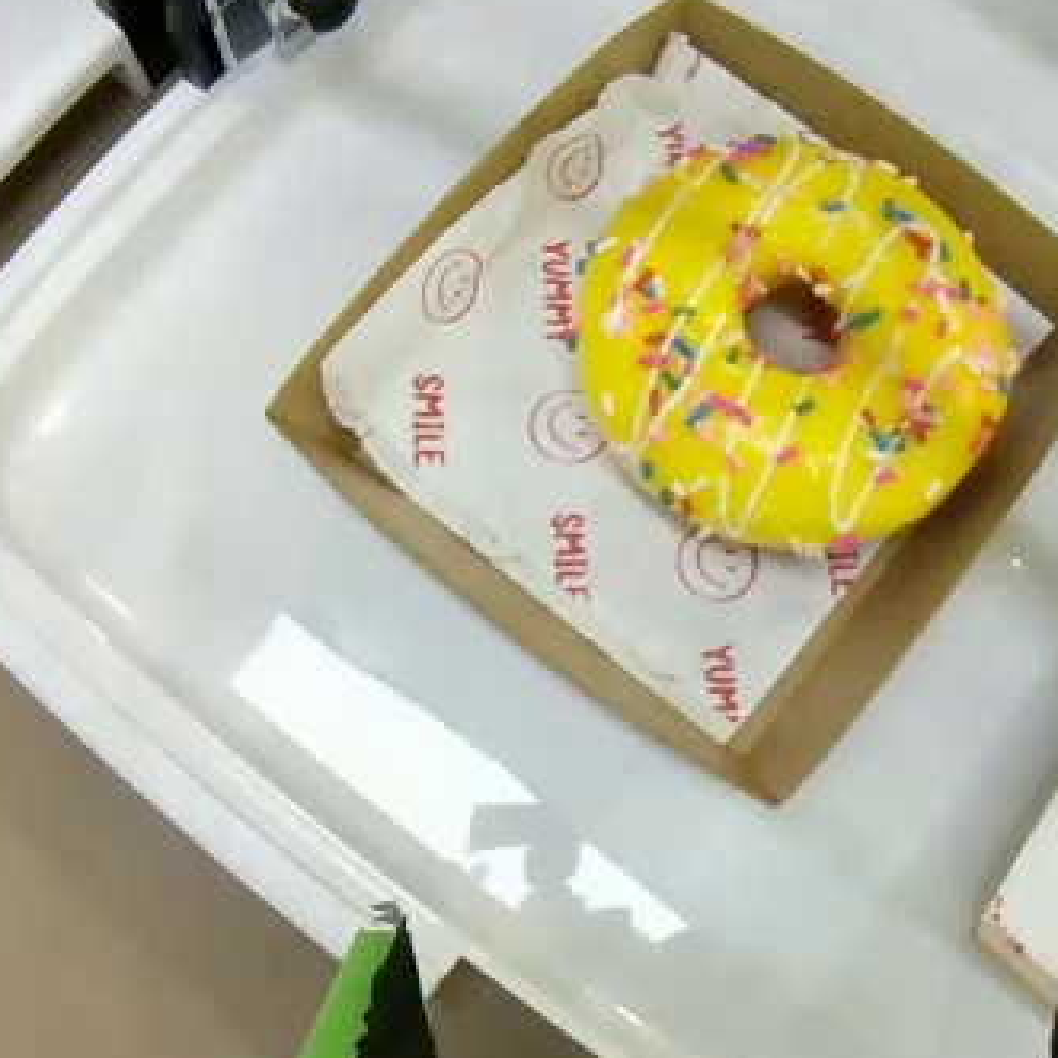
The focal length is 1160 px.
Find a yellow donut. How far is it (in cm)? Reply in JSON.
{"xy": [771, 452], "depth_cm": 22.5}
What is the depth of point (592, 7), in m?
0.28
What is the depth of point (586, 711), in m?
0.25
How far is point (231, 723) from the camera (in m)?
0.24
